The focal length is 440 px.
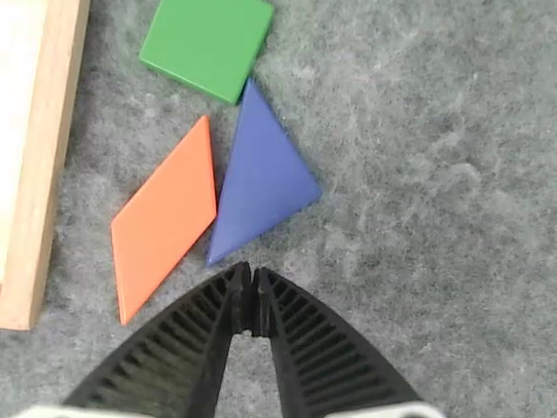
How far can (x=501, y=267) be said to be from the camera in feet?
0.578

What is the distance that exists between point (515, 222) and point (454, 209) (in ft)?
0.085

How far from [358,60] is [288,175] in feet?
0.167

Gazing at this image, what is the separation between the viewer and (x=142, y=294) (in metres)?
0.153

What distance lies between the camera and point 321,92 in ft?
0.535

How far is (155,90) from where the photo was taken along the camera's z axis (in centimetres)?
15.6

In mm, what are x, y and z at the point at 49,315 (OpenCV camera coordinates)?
(-82, 38, 157)

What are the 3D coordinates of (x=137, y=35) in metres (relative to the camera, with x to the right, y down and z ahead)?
(-0.049, -0.061, 0.154)

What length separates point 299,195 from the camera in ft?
0.514

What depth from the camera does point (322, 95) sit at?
163 mm

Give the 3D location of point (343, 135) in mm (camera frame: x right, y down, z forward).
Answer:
(24, -27, 165)

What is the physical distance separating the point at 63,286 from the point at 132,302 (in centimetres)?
2.7

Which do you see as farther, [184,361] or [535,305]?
[535,305]

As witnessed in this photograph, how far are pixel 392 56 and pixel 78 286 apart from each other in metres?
0.142

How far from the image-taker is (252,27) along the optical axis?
0.499 ft

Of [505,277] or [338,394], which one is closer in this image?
[338,394]

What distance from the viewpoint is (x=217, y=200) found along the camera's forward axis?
0.161 metres

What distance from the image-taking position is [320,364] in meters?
0.092

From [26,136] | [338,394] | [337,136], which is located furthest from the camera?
[337,136]

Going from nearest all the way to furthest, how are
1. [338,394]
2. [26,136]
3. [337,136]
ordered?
[338,394] < [26,136] < [337,136]

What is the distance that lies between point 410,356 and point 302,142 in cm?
9.3

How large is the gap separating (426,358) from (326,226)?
2.58 inches

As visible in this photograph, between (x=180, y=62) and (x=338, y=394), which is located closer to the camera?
(x=338, y=394)
